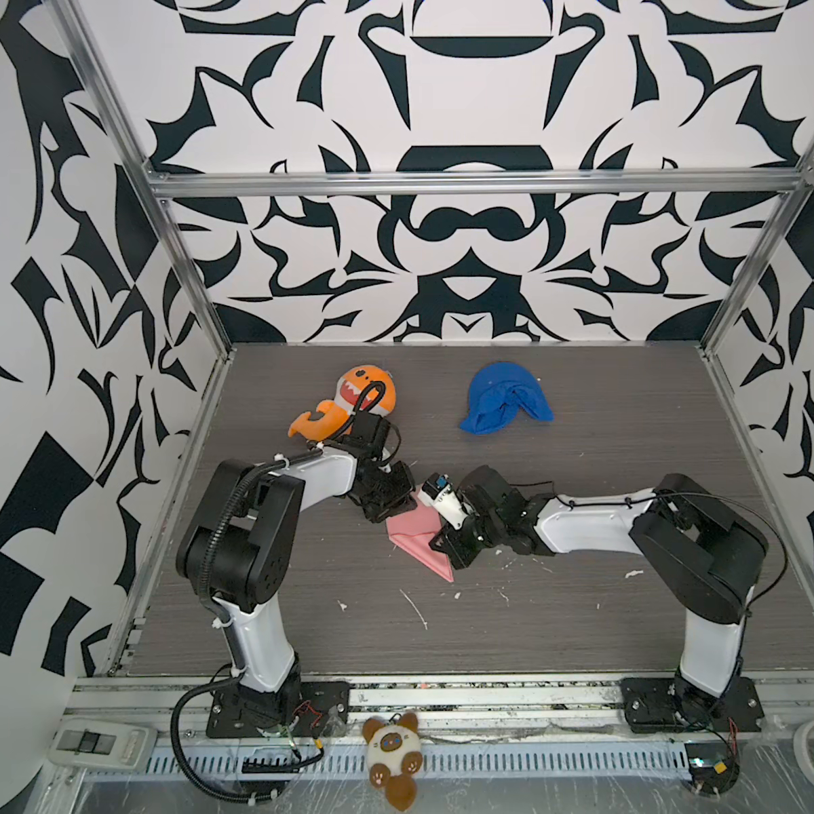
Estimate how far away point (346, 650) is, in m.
0.82
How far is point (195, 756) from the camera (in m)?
0.72
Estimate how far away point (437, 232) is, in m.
1.06
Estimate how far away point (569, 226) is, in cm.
105.8
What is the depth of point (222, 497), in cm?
52.2
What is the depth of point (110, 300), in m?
0.88
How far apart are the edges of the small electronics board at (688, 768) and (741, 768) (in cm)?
6.9
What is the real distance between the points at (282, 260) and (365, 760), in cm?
91.5
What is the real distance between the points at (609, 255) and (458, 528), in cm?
67.3
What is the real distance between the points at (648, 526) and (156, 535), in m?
0.91
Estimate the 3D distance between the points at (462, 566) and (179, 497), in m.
0.62
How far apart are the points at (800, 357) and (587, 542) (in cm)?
68.0
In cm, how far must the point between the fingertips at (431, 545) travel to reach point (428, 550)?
1.2
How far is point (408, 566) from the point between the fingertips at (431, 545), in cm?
5.4
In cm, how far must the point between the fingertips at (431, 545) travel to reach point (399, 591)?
9.5
